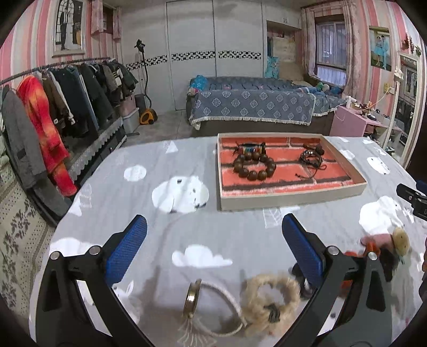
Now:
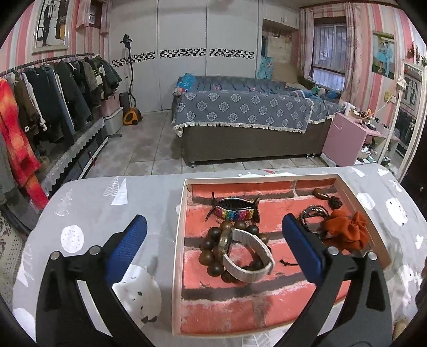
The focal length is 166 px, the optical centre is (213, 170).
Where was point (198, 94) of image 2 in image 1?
[213, 92]
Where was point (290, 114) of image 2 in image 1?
[295, 108]
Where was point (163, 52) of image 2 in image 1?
[174, 56]
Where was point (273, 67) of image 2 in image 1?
[280, 66]
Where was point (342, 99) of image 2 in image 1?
[345, 93]
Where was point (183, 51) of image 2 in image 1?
[194, 54]
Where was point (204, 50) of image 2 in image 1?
[213, 52]
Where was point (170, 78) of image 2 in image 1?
[183, 80]
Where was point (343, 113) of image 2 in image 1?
[344, 106]
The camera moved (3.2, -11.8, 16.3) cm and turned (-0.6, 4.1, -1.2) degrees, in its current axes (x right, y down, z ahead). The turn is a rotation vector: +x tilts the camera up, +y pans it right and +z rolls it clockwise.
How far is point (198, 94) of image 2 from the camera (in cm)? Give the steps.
Same point in image 1: (213, 92)
Lens distortion: too large to triangulate
Estimated depth ≈ 120.9 cm
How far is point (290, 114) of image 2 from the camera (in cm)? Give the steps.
Same point in image 1: (295, 108)
Lens distortion: too large to triangulate
Estimated depth ≈ 140.6 cm
